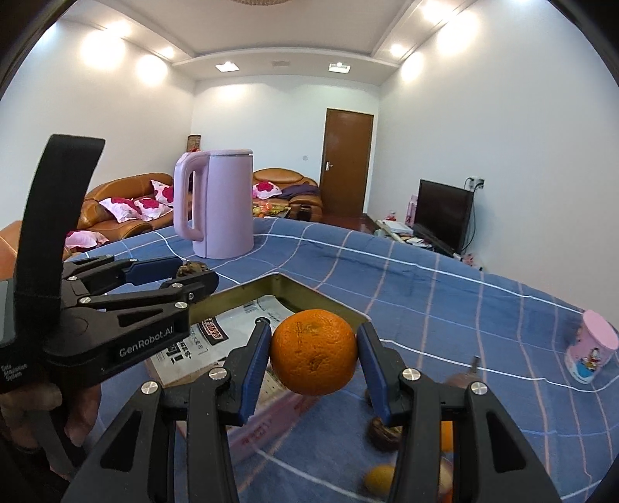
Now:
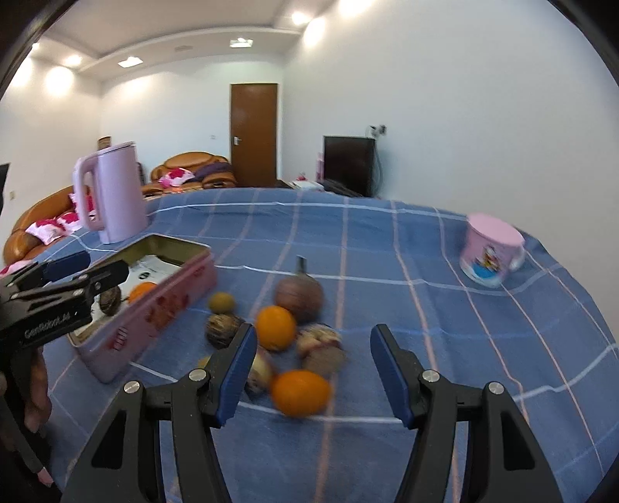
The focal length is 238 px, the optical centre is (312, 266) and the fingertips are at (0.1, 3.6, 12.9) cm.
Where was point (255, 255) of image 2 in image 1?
[396, 325]
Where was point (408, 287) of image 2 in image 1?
[533, 384]
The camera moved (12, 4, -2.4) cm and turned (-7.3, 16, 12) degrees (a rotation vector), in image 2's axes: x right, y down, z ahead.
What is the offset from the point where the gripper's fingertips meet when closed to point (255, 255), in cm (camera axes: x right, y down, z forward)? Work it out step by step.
Match in image 1: (396, 325)
Lens distortion: too large to triangulate
Depth ≈ 34.6 cm
Right of the camera ≈ -8.5 cm
Down from the camera ≈ -1.6 cm
Offset = (right, down, depth) − fingertips = (-8.5, -1.6, 34.6) − (0.1, 3.6, 12.9) = (-8.6, -5.2, 21.7) cm
Is that point where the fingertips would close? no
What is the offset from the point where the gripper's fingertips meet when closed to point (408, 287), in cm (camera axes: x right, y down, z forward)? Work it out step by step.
Match in image 1: (533, 384)
Lens distortion: too large to triangulate
Depth ≈ 28.3 cm
Right of the camera ≈ 12.1 cm
Down from the camera ≈ 2.6 cm
Offset = (right, down, depth) − fingertips = (12.1, 2.6, 28.3) − (0.1, 3.6, 12.9) = (12.0, -1.0, 15.4) cm
Is that point where the fingertips would close? no
